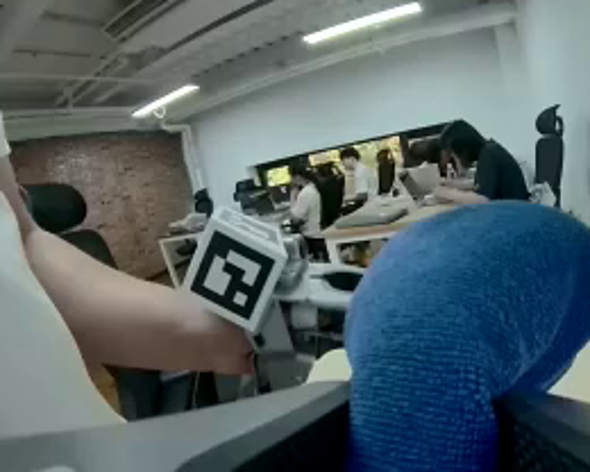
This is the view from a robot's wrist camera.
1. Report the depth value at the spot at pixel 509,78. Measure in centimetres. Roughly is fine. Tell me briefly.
300 centimetres from the camera.
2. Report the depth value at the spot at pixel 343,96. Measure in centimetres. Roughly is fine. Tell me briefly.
428 centimetres from the camera.
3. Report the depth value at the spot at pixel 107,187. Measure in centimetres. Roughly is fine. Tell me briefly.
513 centimetres from the camera.
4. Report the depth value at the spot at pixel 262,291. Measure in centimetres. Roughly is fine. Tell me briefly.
26 centimetres from the camera.
